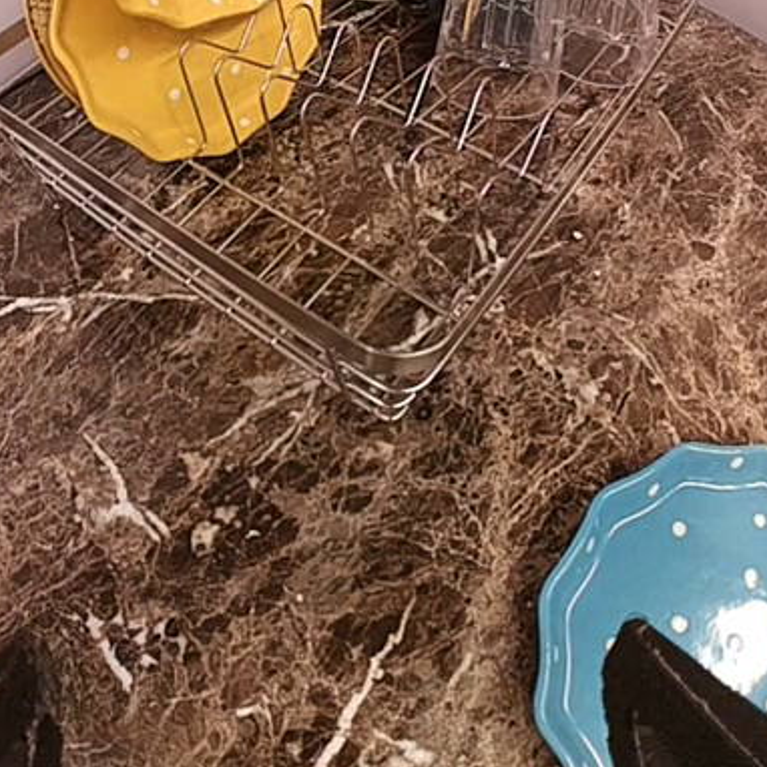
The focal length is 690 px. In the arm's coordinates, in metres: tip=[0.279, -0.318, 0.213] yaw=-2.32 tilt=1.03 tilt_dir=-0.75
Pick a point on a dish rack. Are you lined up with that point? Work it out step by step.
Dish rack: at (360, 233)
Spot straight below the gripper: (339, 709)
Gap right in the image ≈ 0.018 m
Gap up in the image ≈ 0.253 m
Image right, in the arm's axes = (cos(yaw), sin(yaw)) = (cos(-2.32), sin(-2.32)) = (-0.681, -0.732)
Image up, in the arm's axes = (-sin(yaw), cos(yaw)) = (0.732, -0.681)
Move = gap right × image right + gap up × image up = 0.018 × (-0.681, -0.732) + 0.253 × (0.732, -0.681) = (0.173, -0.185) m
New position = tip + move = (0.279, -0.318) + (0.173, -0.185) = (0.452, -0.503) m
Distance to move = √(0.173² + (-0.185)²) = 0.253 m
Lined up (within 0.02 m)? 0.253 ≥ 0.02, so no
